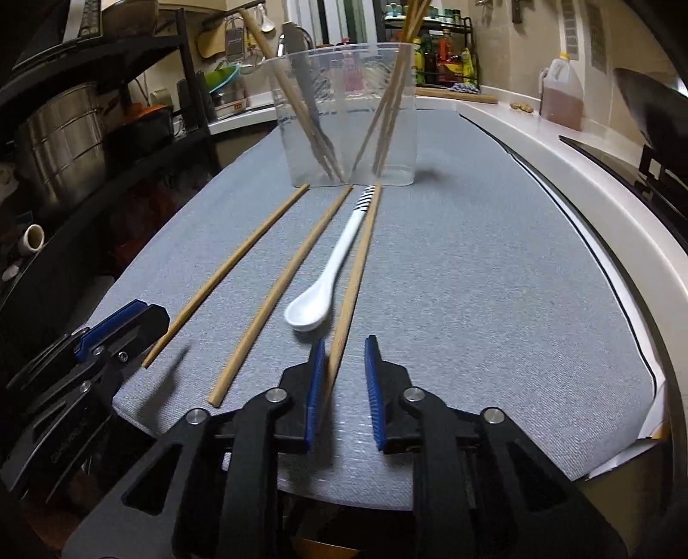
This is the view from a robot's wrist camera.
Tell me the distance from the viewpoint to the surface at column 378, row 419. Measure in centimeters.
7.4 centimeters
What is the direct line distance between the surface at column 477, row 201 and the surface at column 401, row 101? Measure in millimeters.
125 millimeters
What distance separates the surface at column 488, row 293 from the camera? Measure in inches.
5.9 inches
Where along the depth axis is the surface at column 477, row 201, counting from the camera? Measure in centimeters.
23.1 centimeters
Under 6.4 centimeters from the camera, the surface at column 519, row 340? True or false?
false
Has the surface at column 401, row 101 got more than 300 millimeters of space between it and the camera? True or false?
false
